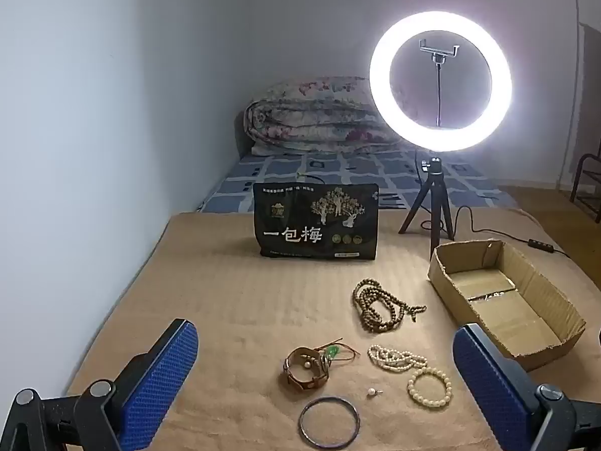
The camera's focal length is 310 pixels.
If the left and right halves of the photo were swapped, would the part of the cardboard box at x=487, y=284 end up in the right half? no
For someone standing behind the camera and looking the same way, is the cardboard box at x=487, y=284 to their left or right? right
